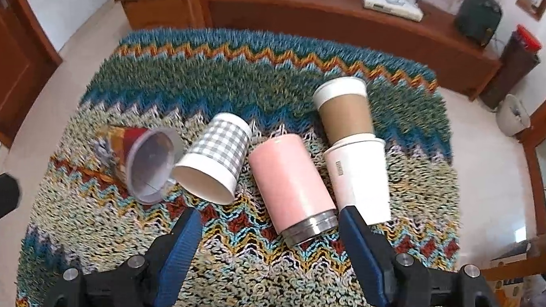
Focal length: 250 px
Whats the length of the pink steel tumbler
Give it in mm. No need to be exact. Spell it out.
One hundred three millimetres.
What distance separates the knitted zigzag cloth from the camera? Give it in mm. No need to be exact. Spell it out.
Two hundred thirty-two millimetres.
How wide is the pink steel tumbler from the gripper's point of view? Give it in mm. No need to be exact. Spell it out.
Sixty millimetres.
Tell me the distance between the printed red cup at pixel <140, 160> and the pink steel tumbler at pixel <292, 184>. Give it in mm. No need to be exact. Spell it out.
One hundred fifty-eight millimetres.
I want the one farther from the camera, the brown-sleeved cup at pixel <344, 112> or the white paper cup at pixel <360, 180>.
The brown-sleeved cup.
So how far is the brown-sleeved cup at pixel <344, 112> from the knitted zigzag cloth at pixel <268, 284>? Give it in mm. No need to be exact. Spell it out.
Two hundred four millimetres.
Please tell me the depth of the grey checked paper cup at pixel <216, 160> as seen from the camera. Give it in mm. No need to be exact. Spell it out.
Two hundred thirty-three millimetres.
